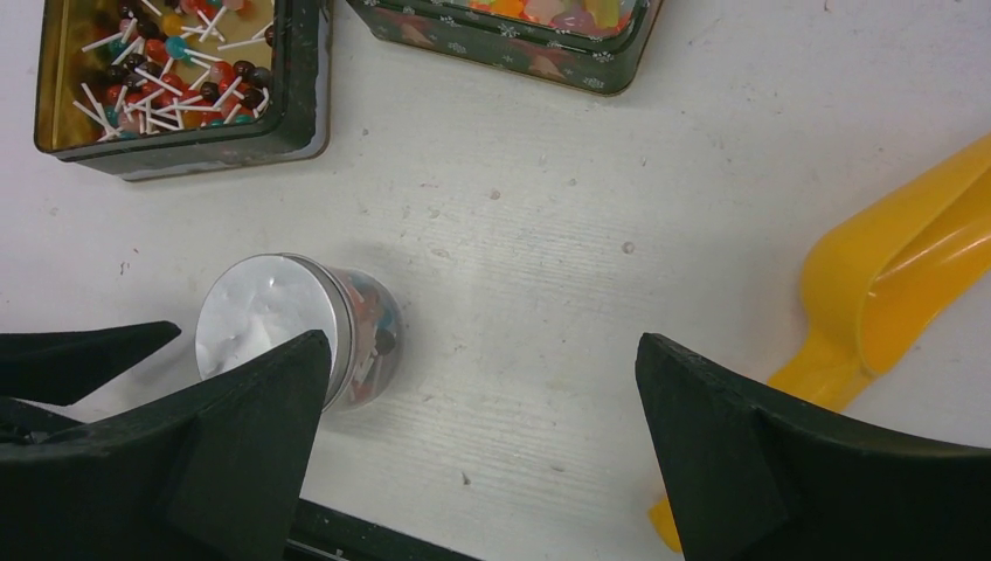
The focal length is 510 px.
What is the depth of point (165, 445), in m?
0.073
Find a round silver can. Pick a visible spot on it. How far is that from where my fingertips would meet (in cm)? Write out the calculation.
Where the fingertips would meet: pixel (481, 342), depth ≈ 14.9 cm
Round silver can: pixel (279, 297), depth ≈ 23.4 cm
Ahead = object depth − fingertip depth = 23.4 − 14.9 = 8.5 cm
Right of the fingertips ≈ -9.5 cm
Down from the fingertips ≈ -1.0 cm
Distance = √(ahead² + right² + down²) = √(8.5² + (-9.5)² + (-1.0)²) = 12.8 cm
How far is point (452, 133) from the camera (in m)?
0.296
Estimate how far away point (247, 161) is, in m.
0.322
